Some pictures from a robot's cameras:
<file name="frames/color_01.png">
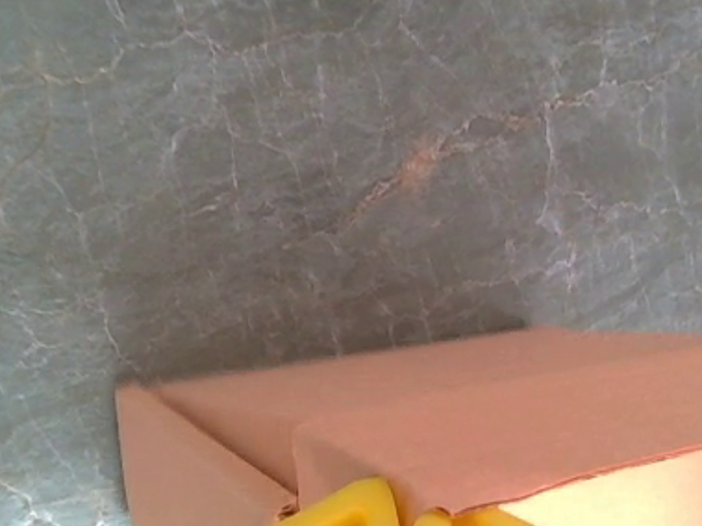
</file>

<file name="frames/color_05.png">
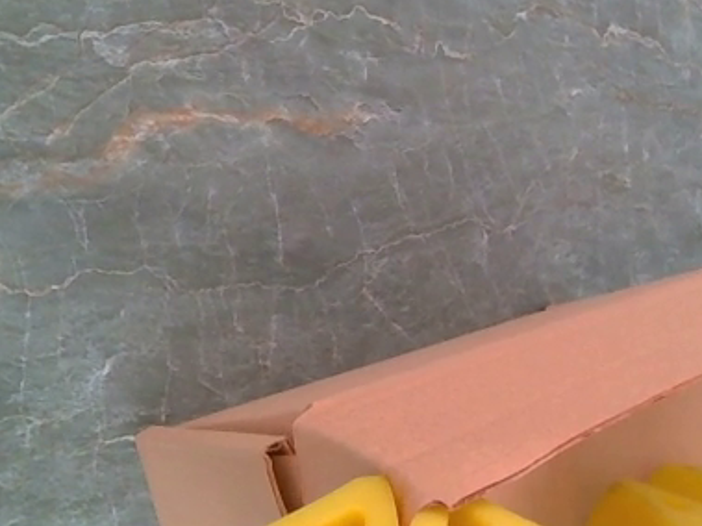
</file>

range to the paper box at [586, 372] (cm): 10.9
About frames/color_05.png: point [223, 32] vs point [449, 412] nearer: point [449, 412]
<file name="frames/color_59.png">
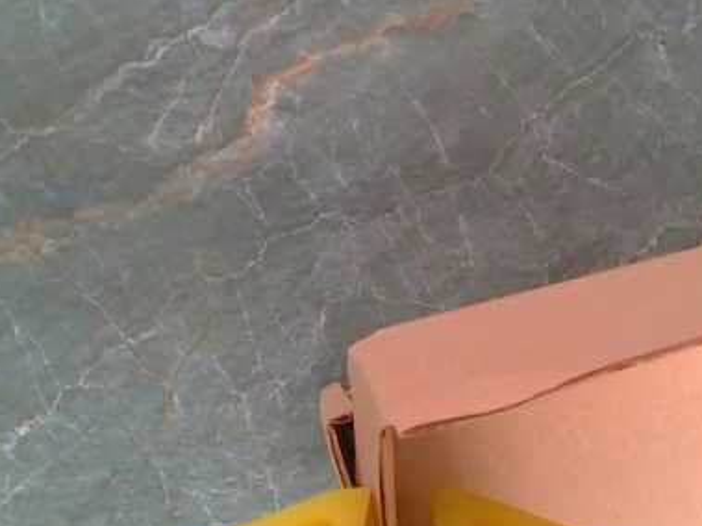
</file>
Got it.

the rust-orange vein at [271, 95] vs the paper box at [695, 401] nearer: paper box
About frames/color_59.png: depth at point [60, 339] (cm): 20.2
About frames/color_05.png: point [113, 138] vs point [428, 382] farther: point [113, 138]
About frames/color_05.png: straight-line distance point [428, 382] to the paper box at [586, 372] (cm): 2.4
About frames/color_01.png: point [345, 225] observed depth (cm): 22.8
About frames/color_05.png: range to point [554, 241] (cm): 28.0
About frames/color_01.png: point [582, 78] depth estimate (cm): 27.3
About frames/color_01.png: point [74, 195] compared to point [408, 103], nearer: point [74, 195]
